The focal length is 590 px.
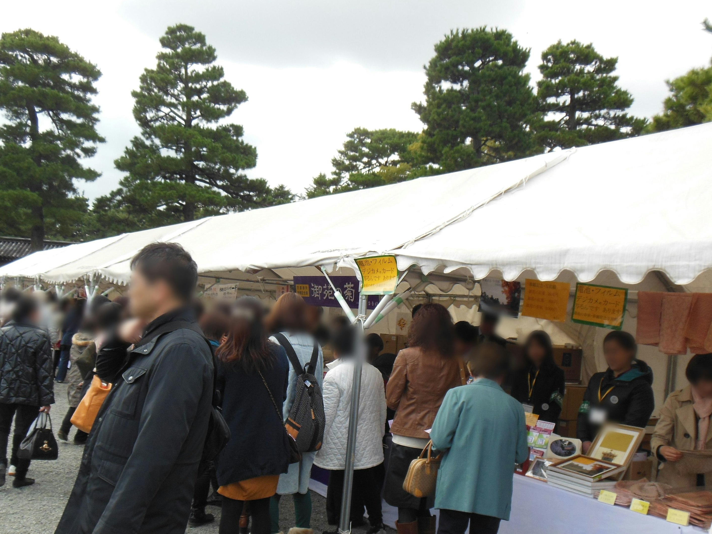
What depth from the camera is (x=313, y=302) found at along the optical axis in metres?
6.08

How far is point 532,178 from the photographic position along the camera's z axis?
183 inches

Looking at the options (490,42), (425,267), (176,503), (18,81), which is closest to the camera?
(176,503)

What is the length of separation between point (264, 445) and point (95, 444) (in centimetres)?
145

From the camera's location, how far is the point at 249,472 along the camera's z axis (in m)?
3.04

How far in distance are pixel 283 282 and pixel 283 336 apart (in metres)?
4.67

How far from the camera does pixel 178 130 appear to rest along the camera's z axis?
21.3 m

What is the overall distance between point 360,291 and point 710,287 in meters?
2.96

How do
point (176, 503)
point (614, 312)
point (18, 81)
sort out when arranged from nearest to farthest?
point (176, 503), point (614, 312), point (18, 81)

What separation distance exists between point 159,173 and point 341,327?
1957 cm

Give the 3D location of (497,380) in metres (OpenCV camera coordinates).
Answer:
(0.72, 0.58, 3.07)

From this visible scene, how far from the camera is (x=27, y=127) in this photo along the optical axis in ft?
78.7

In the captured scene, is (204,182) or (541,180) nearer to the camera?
(541,180)

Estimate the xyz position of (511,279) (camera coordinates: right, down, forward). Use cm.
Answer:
(82, 7, 319)

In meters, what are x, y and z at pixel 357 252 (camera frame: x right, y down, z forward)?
(0.01, -0.10, 4.00)

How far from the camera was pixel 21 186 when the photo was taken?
74.4ft

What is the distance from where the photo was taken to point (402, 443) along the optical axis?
11.7 ft

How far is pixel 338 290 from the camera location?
16.2 ft

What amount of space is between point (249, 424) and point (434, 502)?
106 cm

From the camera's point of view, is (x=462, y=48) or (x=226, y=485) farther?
(x=462, y=48)

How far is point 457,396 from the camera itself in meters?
3.01

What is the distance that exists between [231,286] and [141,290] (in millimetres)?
5100

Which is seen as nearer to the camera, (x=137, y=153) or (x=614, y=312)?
(x=614, y=312)
